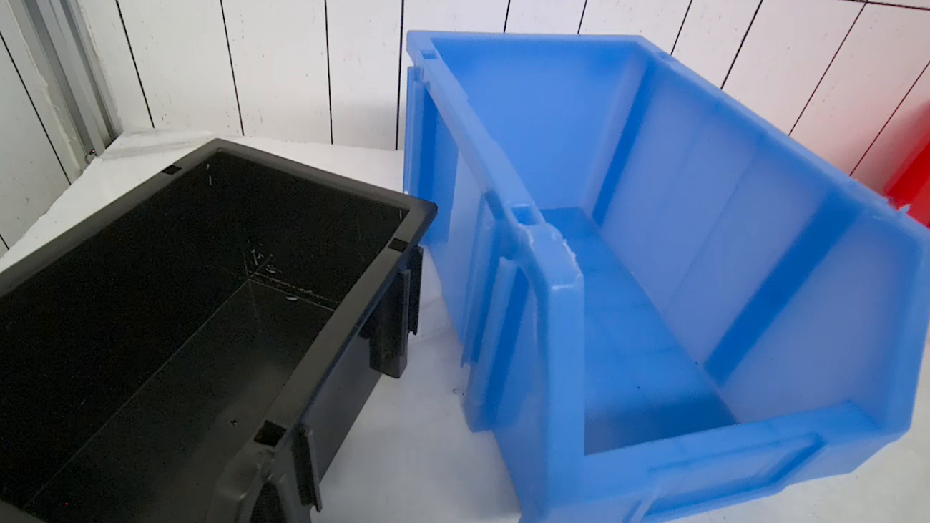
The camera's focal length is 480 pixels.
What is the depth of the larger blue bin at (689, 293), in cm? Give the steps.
Actual span ≈ 27.4 cm
Opposite edges: (628, 37), (746, 499)
Span in pixels = √((746 - 628)² + (499 - 37)²) = 477 px
Distance = focal length × actual span / span in pixels = 480 × 27.4 / 477 = 27.6 cm
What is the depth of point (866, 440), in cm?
18.1
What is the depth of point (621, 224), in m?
0.351
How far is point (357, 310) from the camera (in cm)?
17.2
